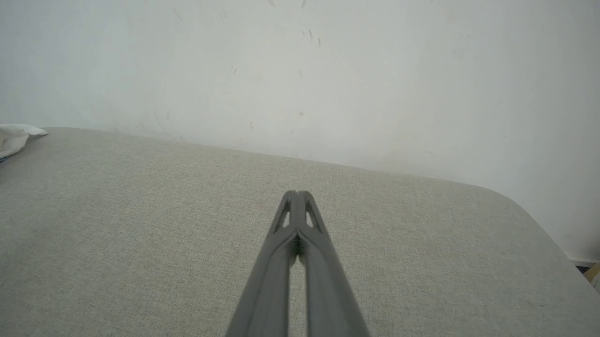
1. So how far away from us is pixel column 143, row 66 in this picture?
54.3 cm.
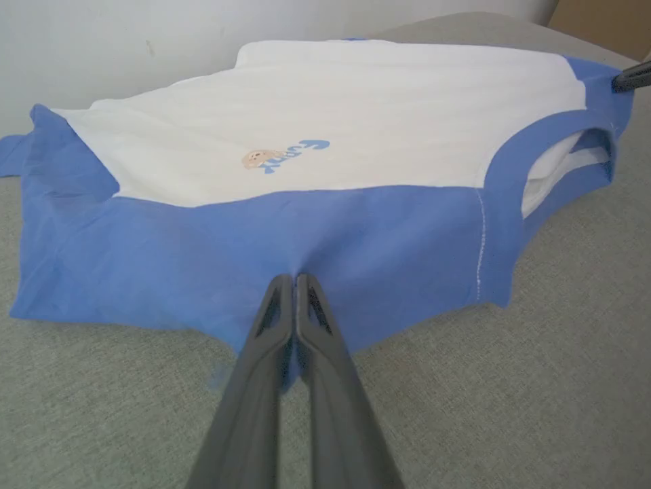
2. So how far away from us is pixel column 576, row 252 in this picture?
22.2 cm.
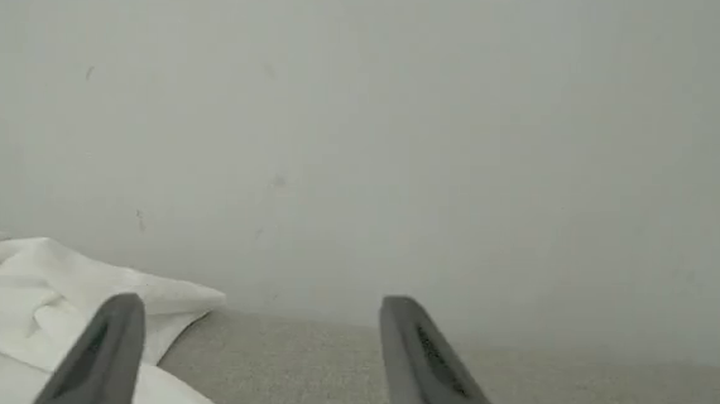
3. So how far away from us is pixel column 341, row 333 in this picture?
39.6 cm.
